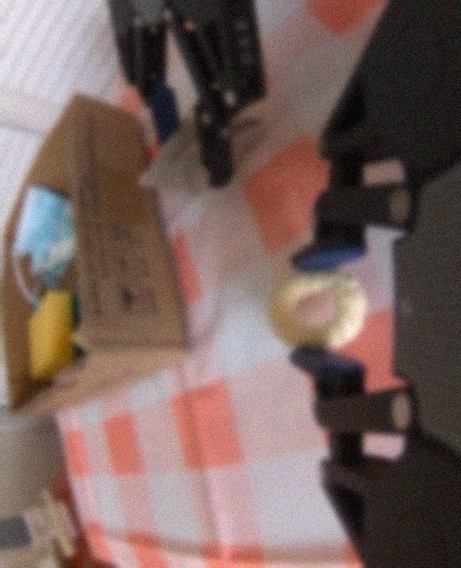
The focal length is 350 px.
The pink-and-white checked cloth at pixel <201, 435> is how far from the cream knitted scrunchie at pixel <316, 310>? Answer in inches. It comes to 4.8 inches.
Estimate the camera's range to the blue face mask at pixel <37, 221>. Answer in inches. Around 13.6 inches.
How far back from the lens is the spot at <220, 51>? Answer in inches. I'd estimate 5.2 inches.
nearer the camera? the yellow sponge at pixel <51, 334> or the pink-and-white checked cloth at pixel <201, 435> Closer: the pink-and-white checked cloth
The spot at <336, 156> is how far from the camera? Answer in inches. About 3.4 inches from the camera.
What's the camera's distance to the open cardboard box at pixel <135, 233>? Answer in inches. Roughly 9.3 inches.
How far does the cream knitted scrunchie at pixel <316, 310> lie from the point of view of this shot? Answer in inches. Roughly 5.9 inches from the viewpoint.
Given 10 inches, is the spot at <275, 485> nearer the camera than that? Yep
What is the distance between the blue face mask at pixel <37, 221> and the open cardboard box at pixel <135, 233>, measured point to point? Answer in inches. It's about 7.4 inches.
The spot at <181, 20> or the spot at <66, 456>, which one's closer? The spot at <181, 20> is closest.
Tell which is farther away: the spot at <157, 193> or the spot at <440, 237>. The spot at <157, 193> sits farther back.
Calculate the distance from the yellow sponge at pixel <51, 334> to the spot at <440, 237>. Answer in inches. About 12.1 inches, straight-line.
